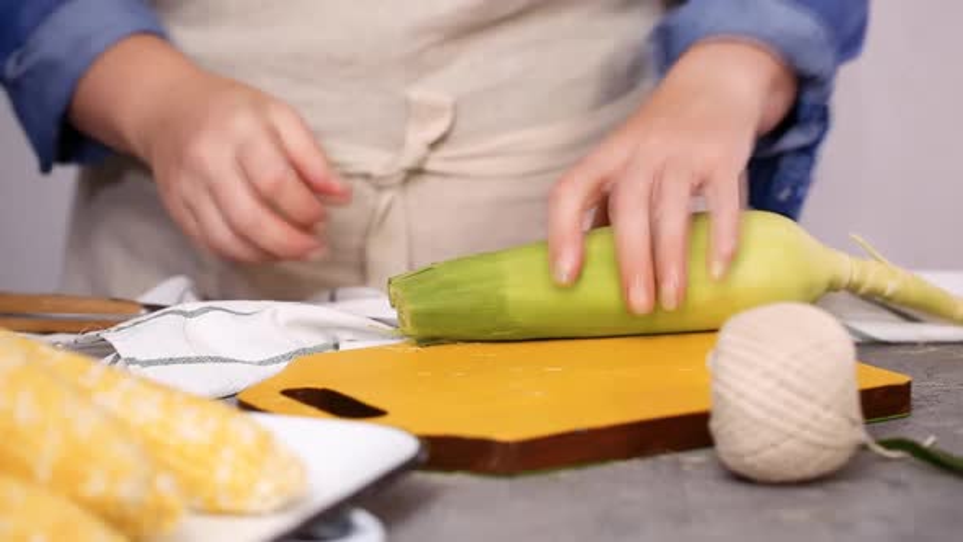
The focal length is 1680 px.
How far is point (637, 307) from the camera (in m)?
0.901
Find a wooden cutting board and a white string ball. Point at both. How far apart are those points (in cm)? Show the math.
Wooden cutting board: pixel (532, 397), depth: about 78.7 cm
White string ball: pixel (785, 394), depth: about 68.6 cm
Offset across the image: about 10.0 cm
Depth offset = 78.7 - 68.6 = 10.1 cm
Total distance = sqrt(offset across the image^2 + depth offset^2) = sqrt(10.0^2 + 10.1^2) = 14.2 cm
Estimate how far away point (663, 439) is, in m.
0.750
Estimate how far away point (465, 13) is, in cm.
116.3
